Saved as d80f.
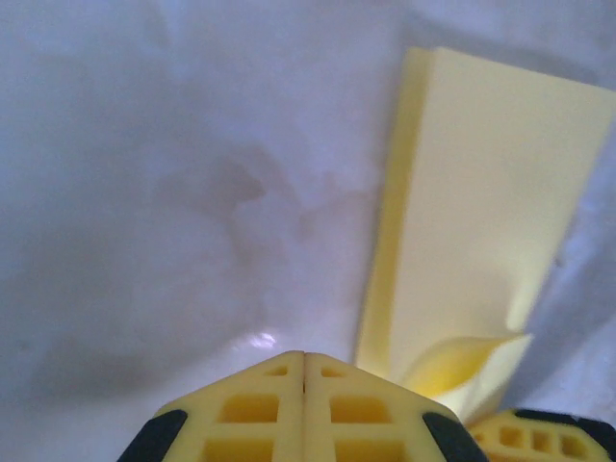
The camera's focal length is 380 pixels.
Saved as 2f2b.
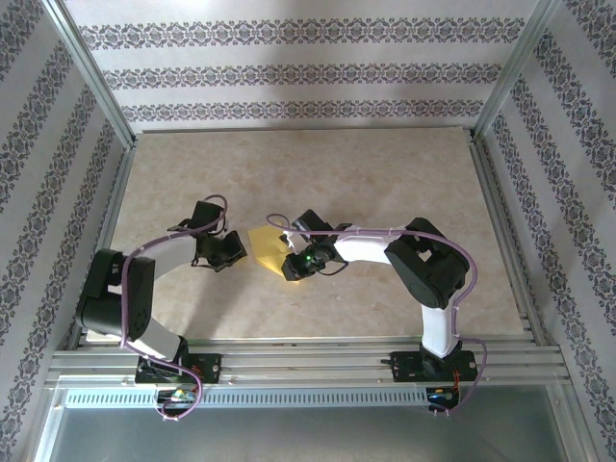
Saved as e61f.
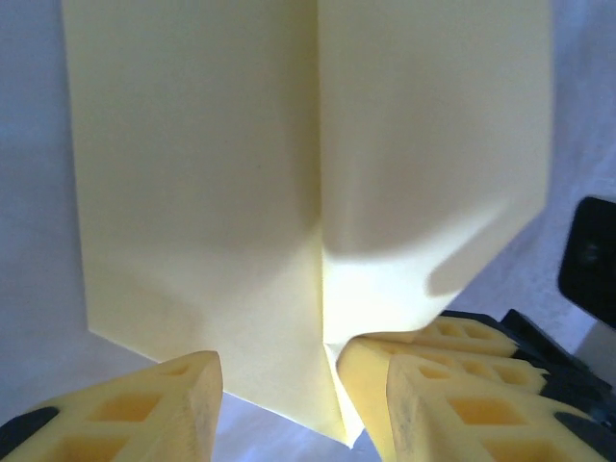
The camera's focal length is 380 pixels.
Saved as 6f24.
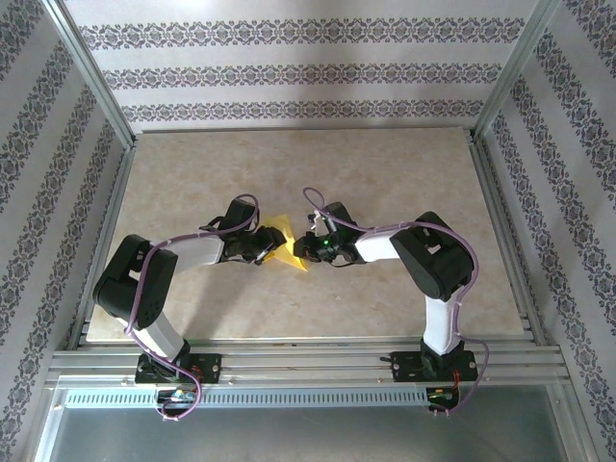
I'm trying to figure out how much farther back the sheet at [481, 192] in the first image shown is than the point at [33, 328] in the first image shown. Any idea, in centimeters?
The sheet at [481, 192] in the first image shown is farther from the camera than the point at [33, 328] in the first image shown by 5.6 cm.

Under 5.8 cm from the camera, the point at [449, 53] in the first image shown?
no

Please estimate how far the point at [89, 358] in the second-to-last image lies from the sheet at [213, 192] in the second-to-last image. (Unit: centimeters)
Going straight from the point at [89, 358] in the second-to-last image to the sheet at [213, 192] in the second-to-last image covers 4.6 cm.

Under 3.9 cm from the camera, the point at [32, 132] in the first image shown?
no

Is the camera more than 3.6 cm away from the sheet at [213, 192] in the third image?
yes

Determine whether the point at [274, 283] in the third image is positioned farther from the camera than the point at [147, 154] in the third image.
yes

